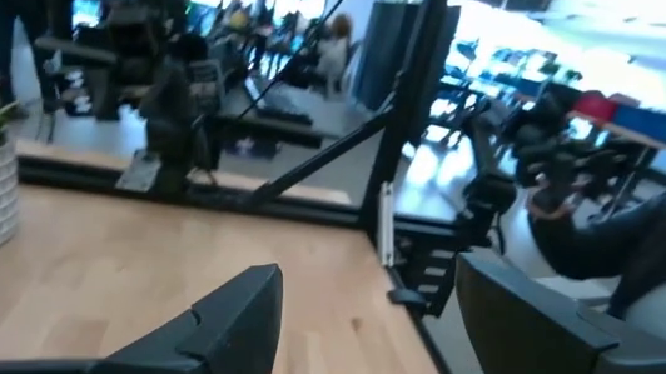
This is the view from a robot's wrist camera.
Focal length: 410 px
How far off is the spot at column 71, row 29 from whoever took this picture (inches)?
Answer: approx. 35.2 inches
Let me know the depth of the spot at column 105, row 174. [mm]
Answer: approx. 684 millimetres
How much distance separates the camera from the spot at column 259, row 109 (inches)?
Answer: approx. 43.8 inches
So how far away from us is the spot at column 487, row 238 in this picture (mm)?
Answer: approx. 841 millimetres
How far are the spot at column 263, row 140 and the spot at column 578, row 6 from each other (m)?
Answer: approx. 4.447 metres
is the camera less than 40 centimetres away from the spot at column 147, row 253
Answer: no
